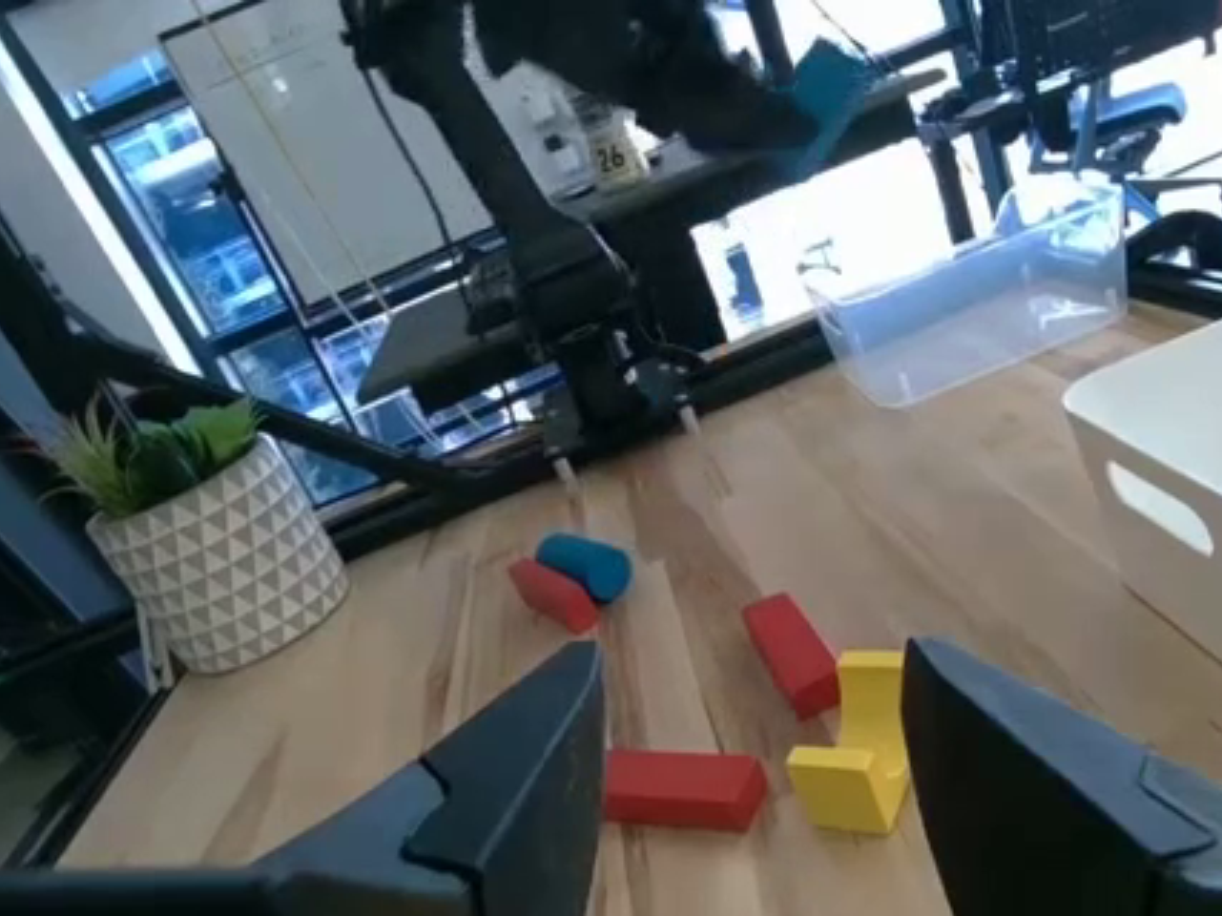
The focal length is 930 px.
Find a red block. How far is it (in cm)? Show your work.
Pixel: (668, 788)
Edges: (681, 827), (687, 753)
Span in pixels = √((687 − 681)² + (827 − 753)²) = 74 px
Real span ≈ 2.7 cm
Distance = focal length × real span / span in pixels = 930 × 2.7 / 74 = 33.9 cm
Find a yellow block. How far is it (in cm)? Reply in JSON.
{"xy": [851, 777], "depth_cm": 30.1}
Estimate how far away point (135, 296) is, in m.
3.30
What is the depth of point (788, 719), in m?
0.38
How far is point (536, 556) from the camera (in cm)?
55.4
